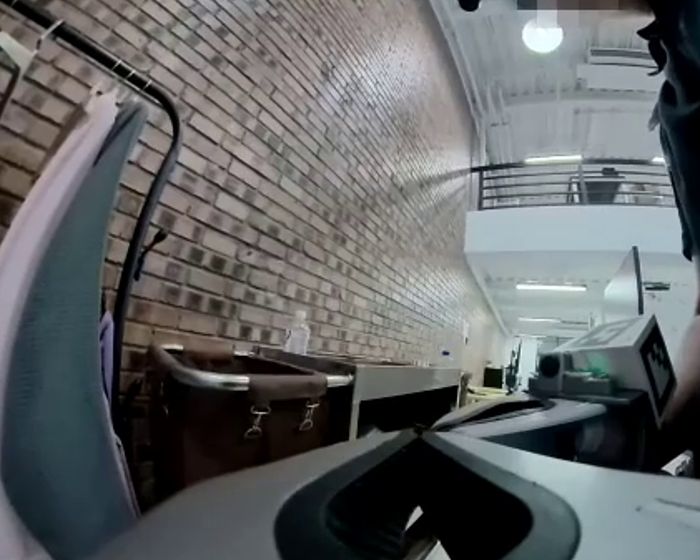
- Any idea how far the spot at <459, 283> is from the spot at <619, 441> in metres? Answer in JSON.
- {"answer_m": 3.01}
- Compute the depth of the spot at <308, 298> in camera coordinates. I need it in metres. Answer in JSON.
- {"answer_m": 1.04}
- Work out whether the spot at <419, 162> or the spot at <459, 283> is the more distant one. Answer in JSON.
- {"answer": "spot at <459, 283>"}
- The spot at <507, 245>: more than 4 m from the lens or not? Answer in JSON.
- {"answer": false}
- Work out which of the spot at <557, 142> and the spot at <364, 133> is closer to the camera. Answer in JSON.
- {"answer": "spot at <364, 133>"}
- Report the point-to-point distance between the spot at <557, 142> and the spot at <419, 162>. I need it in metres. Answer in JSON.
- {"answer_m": 3.97}
